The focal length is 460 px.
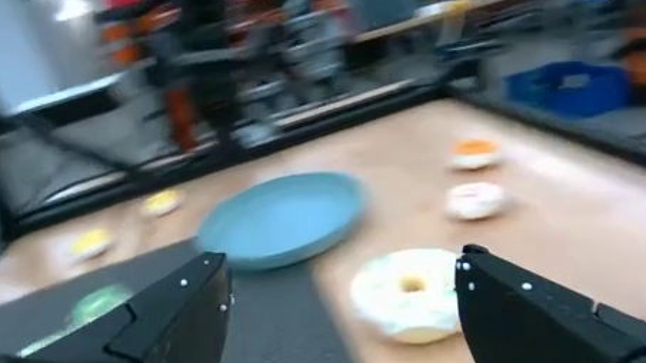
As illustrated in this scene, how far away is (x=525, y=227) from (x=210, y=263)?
35.2cm

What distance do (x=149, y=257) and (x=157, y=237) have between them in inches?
2.14

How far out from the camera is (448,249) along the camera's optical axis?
386 millimetres

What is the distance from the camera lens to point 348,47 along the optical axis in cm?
253.4

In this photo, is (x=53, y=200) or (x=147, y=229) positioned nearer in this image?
(x=147, y=229)

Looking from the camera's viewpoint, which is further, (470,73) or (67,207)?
(470,73)

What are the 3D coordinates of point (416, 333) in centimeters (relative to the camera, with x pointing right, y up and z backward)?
(5.8, -9.5, -29.2)

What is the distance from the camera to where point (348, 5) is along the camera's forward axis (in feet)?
7.68

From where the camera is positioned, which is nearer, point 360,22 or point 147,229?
point 147,229

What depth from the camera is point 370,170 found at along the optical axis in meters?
0.57

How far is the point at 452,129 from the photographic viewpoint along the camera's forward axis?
62.6 centimetres

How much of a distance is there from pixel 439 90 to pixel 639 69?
248.7cm

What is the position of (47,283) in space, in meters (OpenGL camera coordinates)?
(-0.315, -0.117, -0.512)

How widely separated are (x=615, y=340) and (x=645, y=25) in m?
3.24

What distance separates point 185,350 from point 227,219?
0.47 m

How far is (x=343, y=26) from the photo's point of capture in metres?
2.46

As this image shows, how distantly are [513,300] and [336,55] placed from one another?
8.358 ft

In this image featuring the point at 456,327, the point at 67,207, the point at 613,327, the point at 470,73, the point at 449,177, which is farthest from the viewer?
the point at 470,73

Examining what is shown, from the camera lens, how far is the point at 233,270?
0.44 metres

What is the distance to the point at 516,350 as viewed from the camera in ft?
0.27

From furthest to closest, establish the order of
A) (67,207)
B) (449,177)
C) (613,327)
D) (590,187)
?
(67,207) → (449,177) → (590,187) → (613,327)

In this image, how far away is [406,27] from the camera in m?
2.40

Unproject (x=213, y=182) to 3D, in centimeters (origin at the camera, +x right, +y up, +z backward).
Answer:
(-16.1, -0.1, -67.6)
